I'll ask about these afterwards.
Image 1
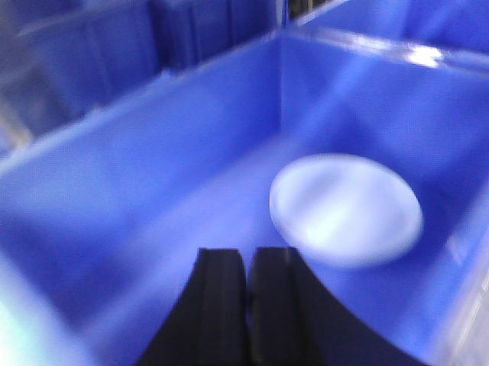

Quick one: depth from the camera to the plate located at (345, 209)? 47.7 cm
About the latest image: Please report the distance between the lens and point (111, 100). 70.8 cm
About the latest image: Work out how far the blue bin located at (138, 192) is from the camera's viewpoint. 45.0 cm
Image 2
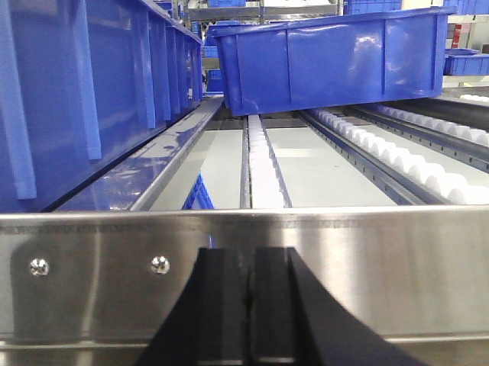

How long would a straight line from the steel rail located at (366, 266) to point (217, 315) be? 11.6 cm
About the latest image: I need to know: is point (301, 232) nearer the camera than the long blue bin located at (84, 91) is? yes
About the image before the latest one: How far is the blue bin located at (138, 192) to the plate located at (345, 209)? 25.5 cm
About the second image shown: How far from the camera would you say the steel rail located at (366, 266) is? 17.5 cm
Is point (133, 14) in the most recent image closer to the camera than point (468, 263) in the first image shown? no
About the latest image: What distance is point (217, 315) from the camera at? 7.8 cm
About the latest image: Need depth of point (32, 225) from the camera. 17.1 cm
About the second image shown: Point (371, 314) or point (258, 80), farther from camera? point (258, 80)
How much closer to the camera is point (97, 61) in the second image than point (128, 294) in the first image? 9.1 cm
